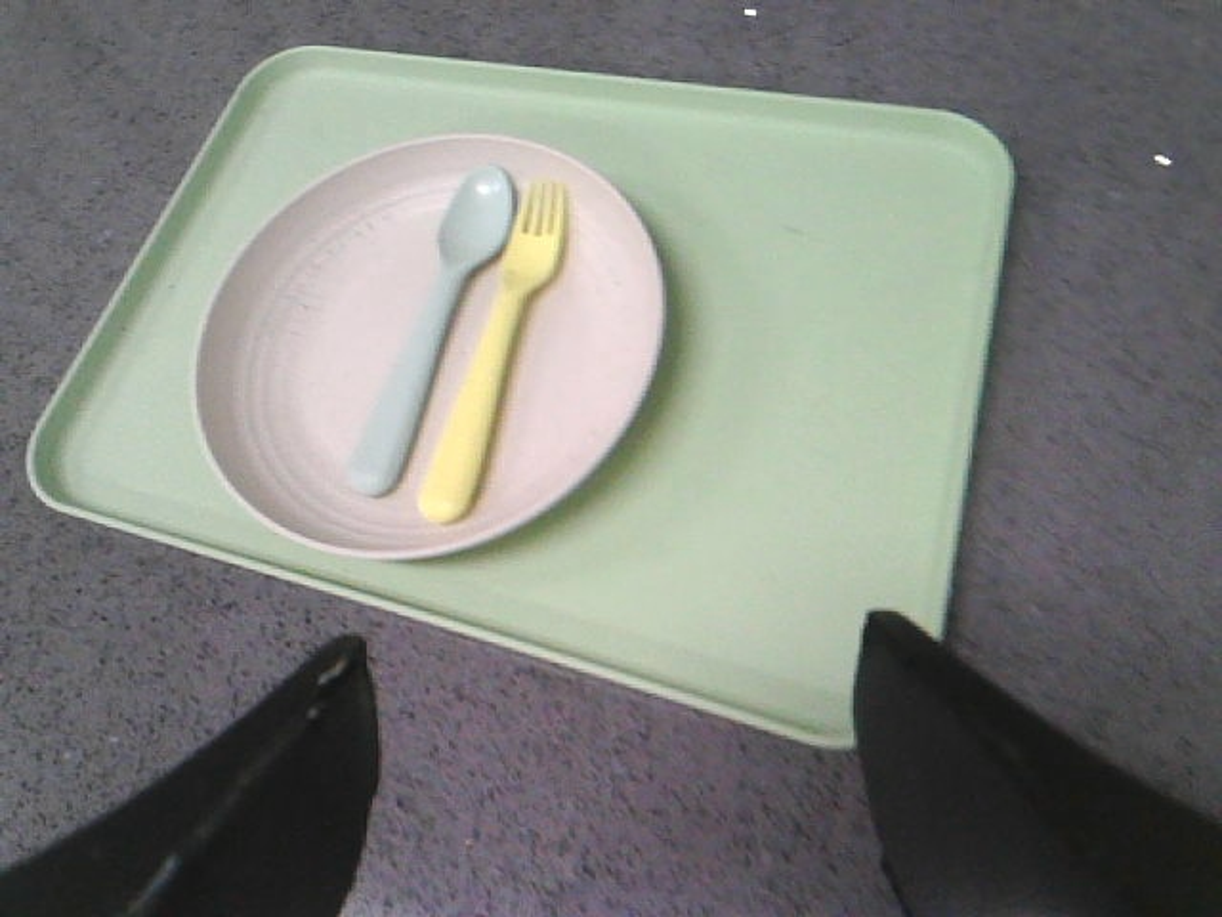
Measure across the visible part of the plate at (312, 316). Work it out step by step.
Real span ≈ 19.7 cm
Edges: (221, 473), (640, 221)
Span in pixels = √((640 − 221)² + (473 − 221)²) = 489 px
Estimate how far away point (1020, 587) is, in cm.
32.5
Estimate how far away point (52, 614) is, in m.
0.393
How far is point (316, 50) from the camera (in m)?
0.505
